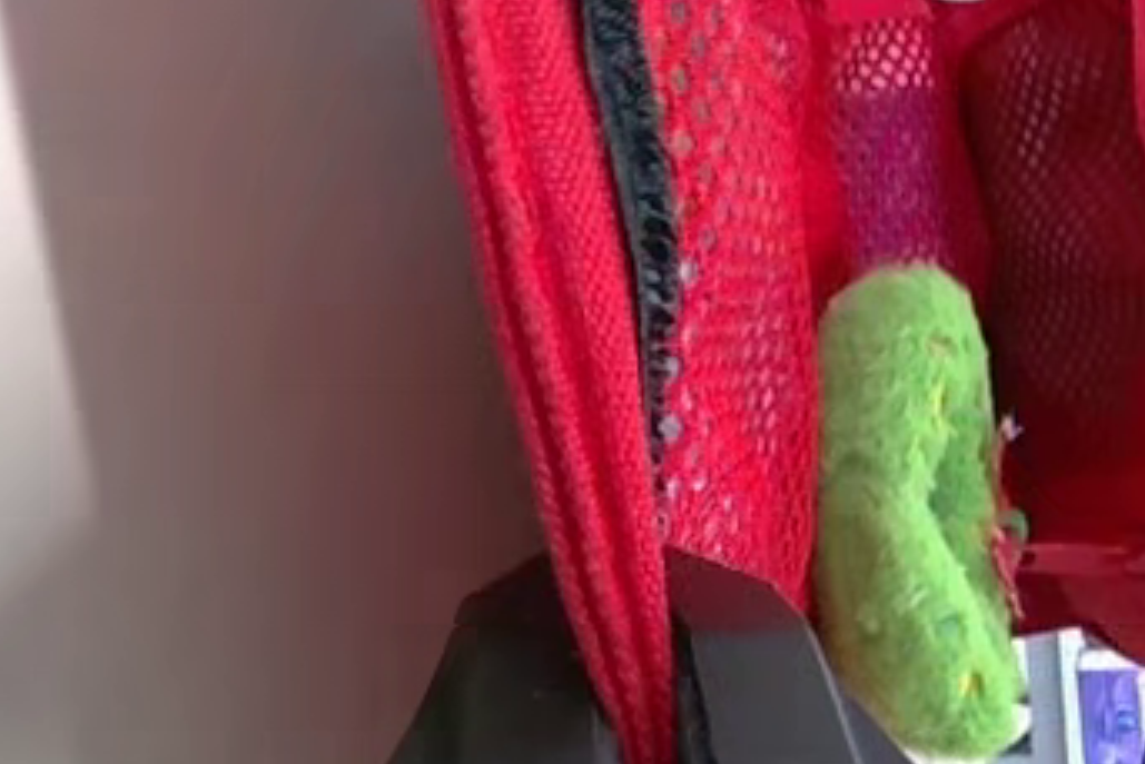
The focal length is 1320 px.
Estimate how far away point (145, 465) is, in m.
0.09
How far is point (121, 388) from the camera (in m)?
0.09
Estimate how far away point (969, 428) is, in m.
0.21
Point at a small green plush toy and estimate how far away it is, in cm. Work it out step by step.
Location: (912, 595)
Edges: (883, 273), (931, 751)
Size in the image = √((931 - 883)² + (751 - 273)²) = 480 px
Actual size ≈ 7.5 cm
Depth = focal length · actual size / size in the image = 1320 · 7.5 / 480 = 20.6 cm
